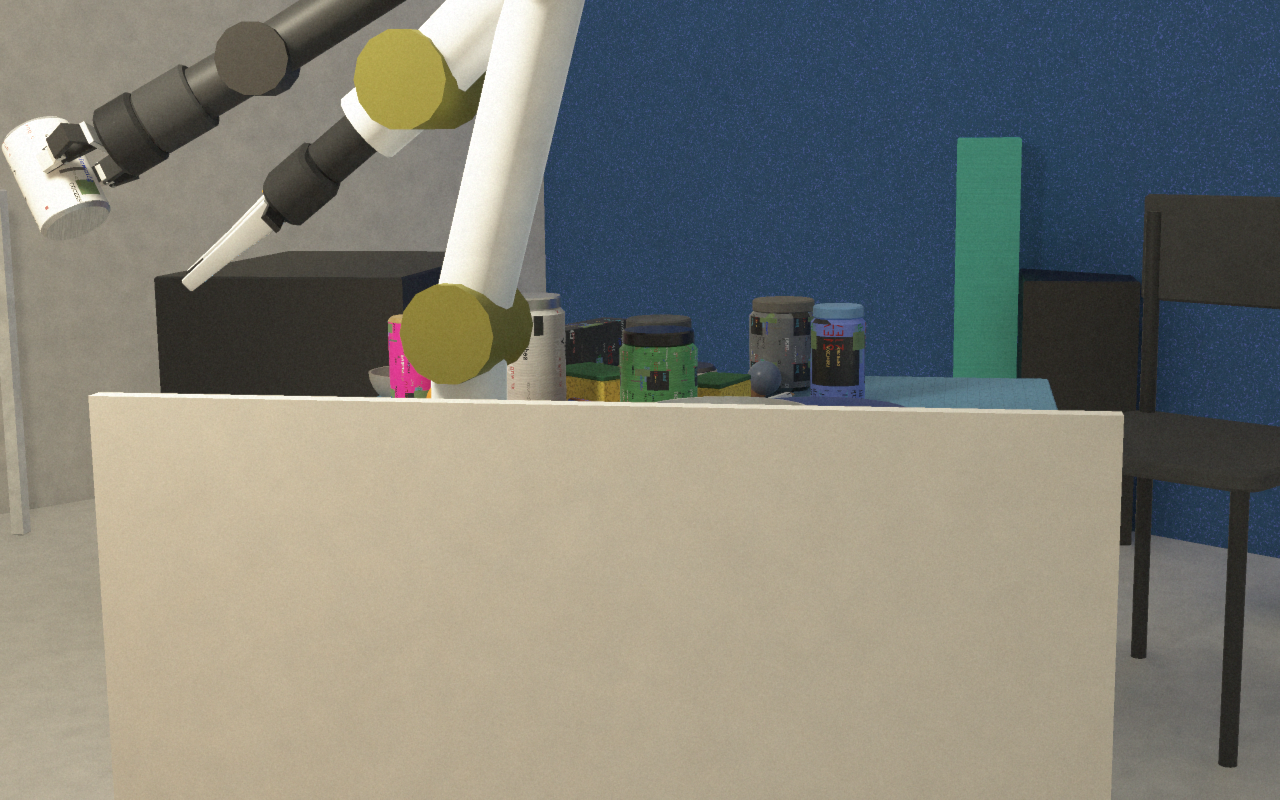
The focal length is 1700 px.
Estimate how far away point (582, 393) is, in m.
2.051
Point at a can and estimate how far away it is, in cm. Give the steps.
Pixel: (58, 191)
Opposite edges: (28, 121), (82, 234)
Size in pixels = √((82 - 28)² + (234 - 121)²) = 125 px
Actual size ≈ 12.5 cm
Depth = focal length · actual size / size in pixels = 1700 · 12.5 / 125 = 170.0 cm
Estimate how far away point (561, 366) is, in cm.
197.5
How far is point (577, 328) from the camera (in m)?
2.153
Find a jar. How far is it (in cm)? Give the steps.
Pixel: (838, 350)
Opposite edges: (811, 351), (864, 351)
Size in pixels = 864 - 811 = 53 px
Actual size ≈ 6.3 cm
Depth = focal length · actual size / size in pixels = 1700 · 6.3 / 53 = 202.1 cm
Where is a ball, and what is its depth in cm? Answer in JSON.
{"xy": [764, 377], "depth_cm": 210.0}
